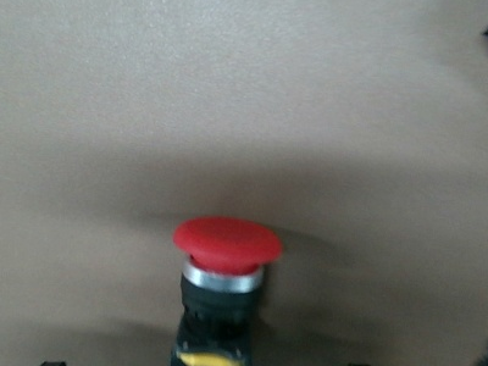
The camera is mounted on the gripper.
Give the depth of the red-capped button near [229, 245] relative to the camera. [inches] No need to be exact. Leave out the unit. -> 7
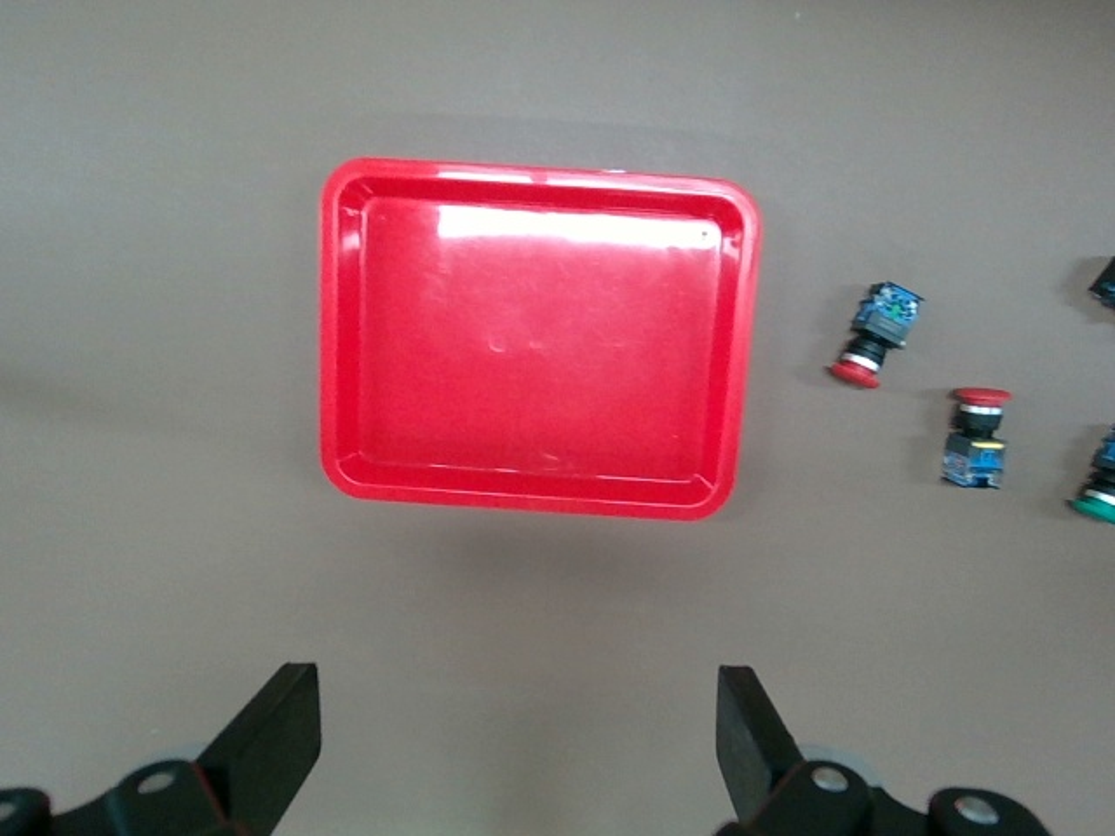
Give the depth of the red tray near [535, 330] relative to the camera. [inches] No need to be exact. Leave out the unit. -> 21
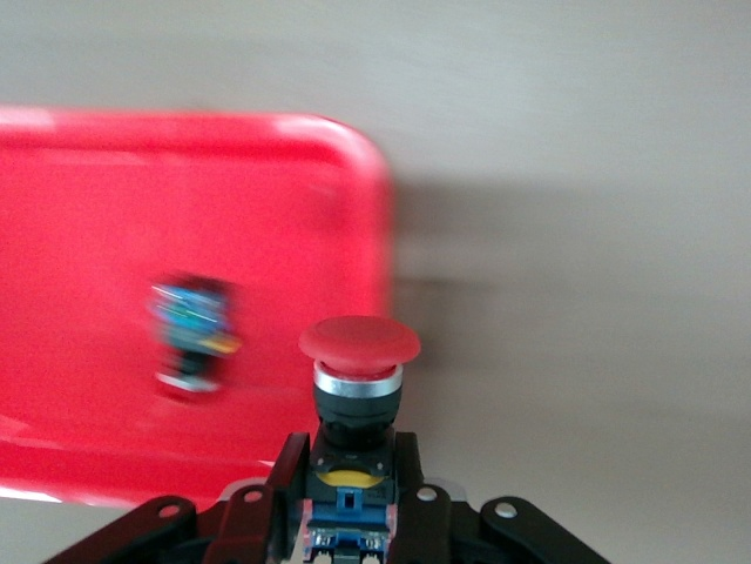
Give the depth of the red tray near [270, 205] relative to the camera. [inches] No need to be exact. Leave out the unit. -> 11
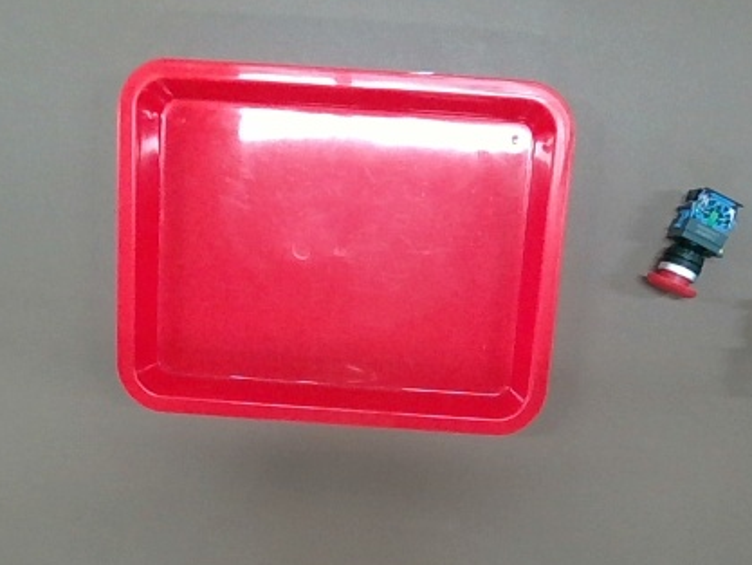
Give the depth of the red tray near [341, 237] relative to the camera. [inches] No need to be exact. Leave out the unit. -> 21
